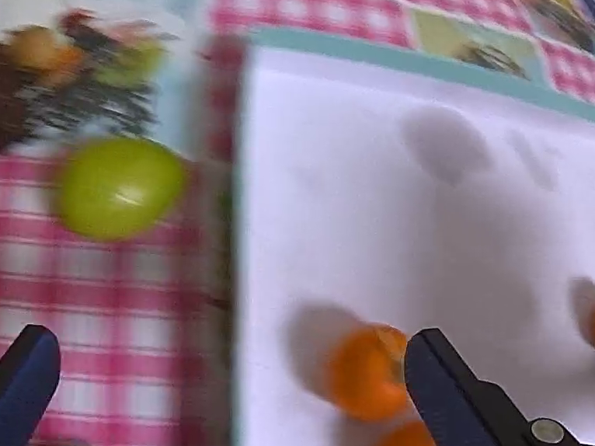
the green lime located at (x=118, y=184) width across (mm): 48
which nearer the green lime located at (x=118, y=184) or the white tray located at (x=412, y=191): green lime
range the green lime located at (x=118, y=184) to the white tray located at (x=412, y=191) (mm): 140
